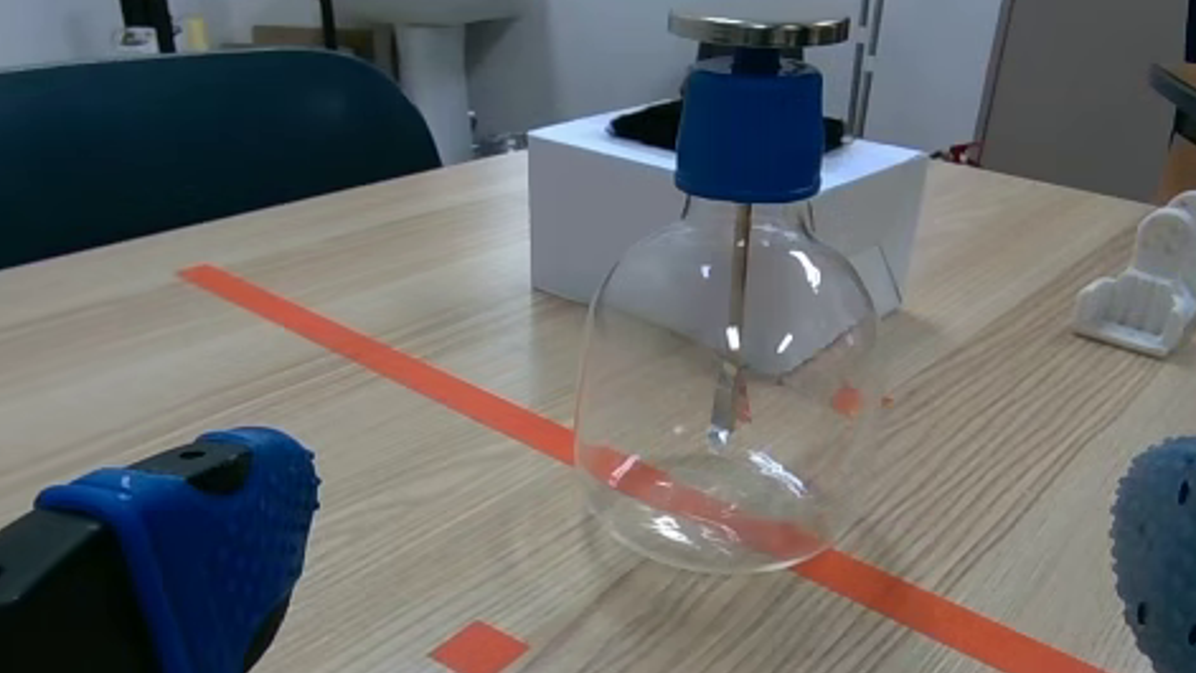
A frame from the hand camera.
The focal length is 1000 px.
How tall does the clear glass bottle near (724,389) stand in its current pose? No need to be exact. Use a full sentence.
As it sits, the clear glass bottle near (724,389) is 0.13 m tall.
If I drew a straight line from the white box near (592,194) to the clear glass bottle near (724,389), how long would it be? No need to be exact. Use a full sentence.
The estimated distance from the clear glass bottle near (724,389) to the white box near (592,194) is 0.22 m.
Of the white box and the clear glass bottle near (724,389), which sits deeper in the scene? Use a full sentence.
Between the clear glass bottle near (724,389) and the white box, the one that lies farther from the camera is the white box.
